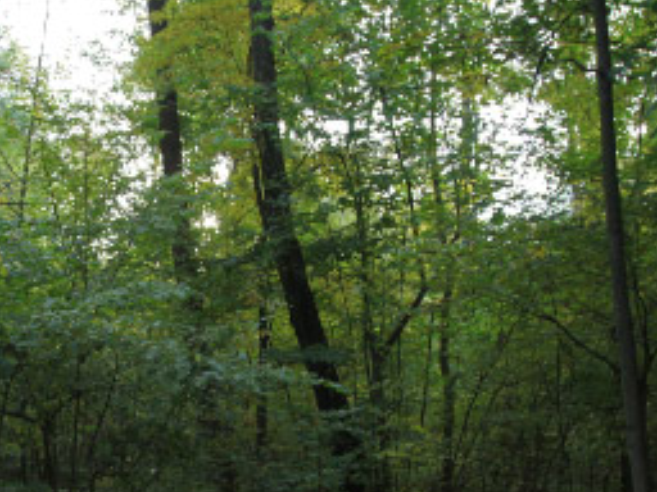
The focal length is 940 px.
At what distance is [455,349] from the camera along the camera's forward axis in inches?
564

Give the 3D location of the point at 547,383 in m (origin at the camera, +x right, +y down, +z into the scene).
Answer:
(2.78, 1.82, 12.78)

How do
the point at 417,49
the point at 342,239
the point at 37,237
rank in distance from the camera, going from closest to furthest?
the point at 417,49, the point at 37,237, the point at 342,239

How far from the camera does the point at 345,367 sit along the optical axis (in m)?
14.0

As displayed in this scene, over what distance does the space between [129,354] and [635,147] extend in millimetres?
7679

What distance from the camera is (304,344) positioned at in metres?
13.0

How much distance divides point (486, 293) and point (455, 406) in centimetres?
424

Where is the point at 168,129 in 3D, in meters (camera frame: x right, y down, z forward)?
(-2.66, -1.90, 15.57)

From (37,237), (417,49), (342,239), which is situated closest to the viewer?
(417,49)

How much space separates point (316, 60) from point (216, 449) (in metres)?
5.67

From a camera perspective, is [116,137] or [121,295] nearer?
[121,295]

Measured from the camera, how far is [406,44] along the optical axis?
29.4 feet

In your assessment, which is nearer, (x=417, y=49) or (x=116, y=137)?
(x=417, y=49)

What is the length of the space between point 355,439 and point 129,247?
13.1 ft

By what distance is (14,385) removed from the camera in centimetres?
947

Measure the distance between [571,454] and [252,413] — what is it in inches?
194

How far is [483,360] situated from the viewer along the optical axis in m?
12.8

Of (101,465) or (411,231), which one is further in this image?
(411,231)

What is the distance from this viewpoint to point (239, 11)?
1345cm

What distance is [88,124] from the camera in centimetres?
1317

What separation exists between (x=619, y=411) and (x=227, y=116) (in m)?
6.32

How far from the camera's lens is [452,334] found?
44.0 ft

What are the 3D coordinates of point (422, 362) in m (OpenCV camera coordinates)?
(1.47, 1.93, 15.68)
